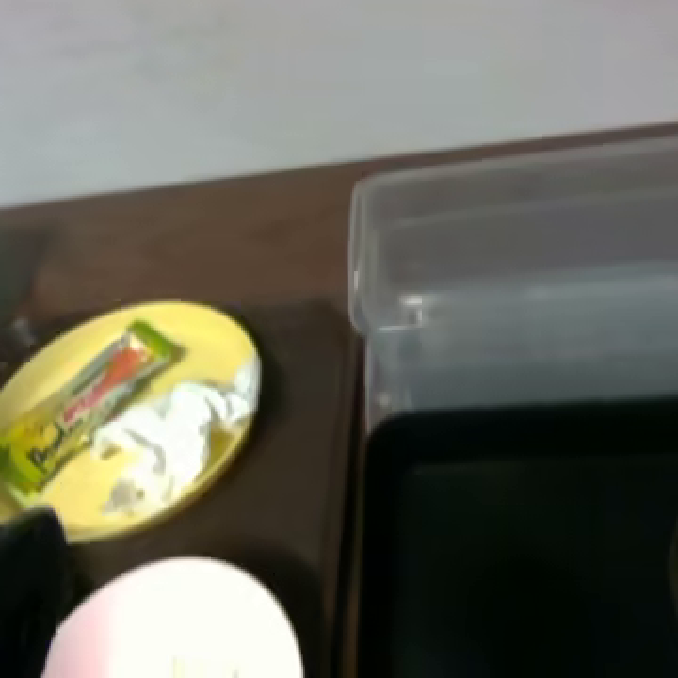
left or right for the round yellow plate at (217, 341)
left
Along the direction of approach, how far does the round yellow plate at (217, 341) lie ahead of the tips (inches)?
12.2
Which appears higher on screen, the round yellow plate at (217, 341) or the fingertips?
the round yellow plate at (217, 341)
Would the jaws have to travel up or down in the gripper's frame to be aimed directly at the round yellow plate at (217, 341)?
down
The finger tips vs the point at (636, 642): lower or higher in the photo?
higher
